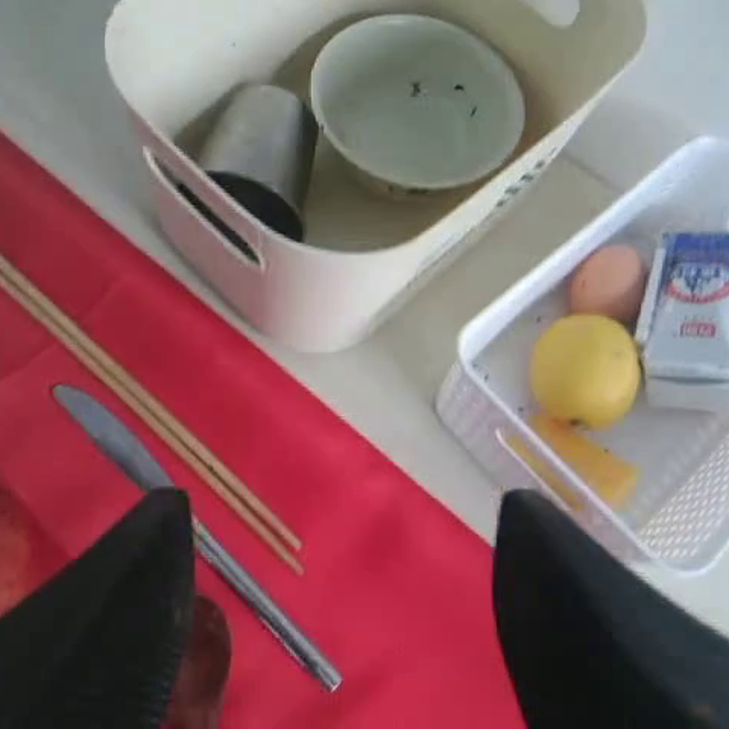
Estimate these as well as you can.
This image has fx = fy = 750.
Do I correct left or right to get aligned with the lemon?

Right

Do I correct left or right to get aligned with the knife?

Left

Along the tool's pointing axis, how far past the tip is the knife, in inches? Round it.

10 in

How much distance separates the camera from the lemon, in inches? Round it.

15 in

